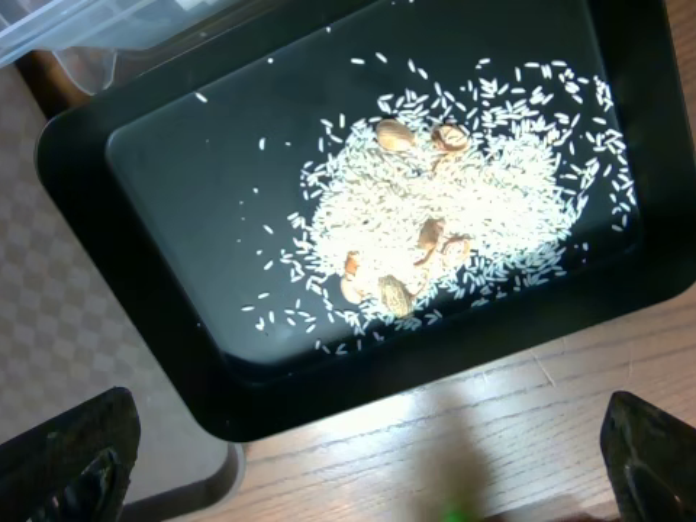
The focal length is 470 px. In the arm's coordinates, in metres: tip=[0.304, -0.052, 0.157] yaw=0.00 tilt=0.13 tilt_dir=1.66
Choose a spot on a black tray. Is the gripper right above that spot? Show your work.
Black tray: pixel (151, 158)
Where the gripper would land: (368, 233)
Error right in the picture ≈ -0.114 m
Error up in the picture ≈ 0.039 m
Picture right, in the arm's axes = (cos(yaw), sin(yaw)) = (cos(0.00), sin(0.00)) = (1.000, 0.000)
Picture up, in the arm's axes = (-sin(yaw), cos(yaw)) = (0.000, 1.000)
Move = error right × picture right + error up × picture up = -0.114 × (1.000, 0.000) + 0.039 × (0.000, 1.000) = (-0.114, 0.039) m
Target = tip + move = (0.304, -0.052) + (-0.114, 0.039) = (0.190, -0.013) m
Distance to move = √((-0.114)² + 0.039²) = 0.120 m
Lined up (within 0.02 m)? 0.120 ≥ 0.02, so no
